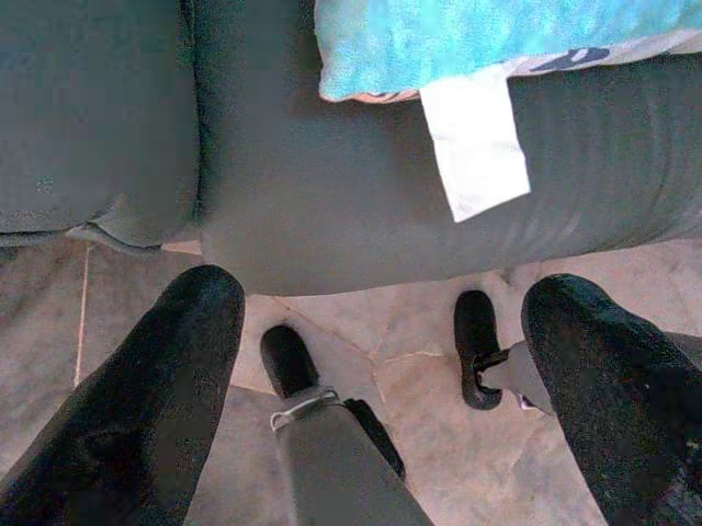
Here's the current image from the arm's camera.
From the lens, the point at (382,82) is about 19.6 cm away.
The distance from the camera to the point at (378,202) is 24.6 cm.
The camera depth at the point at (627,393) is 6.6 cm.
The point at (584,358) sits 7.8 cm from the camera.
In this image, the depth of the point at (325,111) is roughly 22.8 cm.
The point at (112,137) sits 16.3 cm from the camera.
Along the camera's viewing axis, the point at (459,256) is 28.7 cm out.
